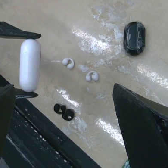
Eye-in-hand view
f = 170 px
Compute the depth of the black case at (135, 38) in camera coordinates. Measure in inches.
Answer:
12.4 in.
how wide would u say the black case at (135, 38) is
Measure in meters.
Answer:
0.039 m.
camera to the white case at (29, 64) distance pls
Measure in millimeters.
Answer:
198 mm.
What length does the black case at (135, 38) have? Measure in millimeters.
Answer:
65 mm.
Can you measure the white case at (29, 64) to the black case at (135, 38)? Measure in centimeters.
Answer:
21.4 cm.
